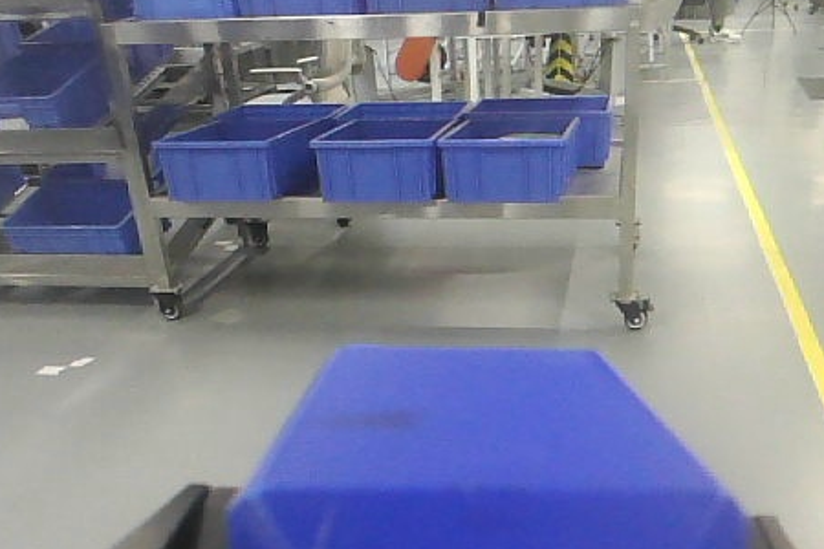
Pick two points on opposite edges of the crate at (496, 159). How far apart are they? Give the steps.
Physical span ≈ 35.5 cm
Opposite edges: (442, 159), (574, 159)
Span in pixels = 574 - 442 = 132 px
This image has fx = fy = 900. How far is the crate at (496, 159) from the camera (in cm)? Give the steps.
Distance = focal length * physical span / span in pixels = 900 * 35.5 / 132 = 242.0 cm
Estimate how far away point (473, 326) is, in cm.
264.5
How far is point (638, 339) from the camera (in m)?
2.504
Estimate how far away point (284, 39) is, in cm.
239.7
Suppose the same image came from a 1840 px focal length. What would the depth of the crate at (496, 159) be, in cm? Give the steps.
Distance = focal length * physical span / span in pixels = 1840 * 35.5 / 132 = 494.8 cm
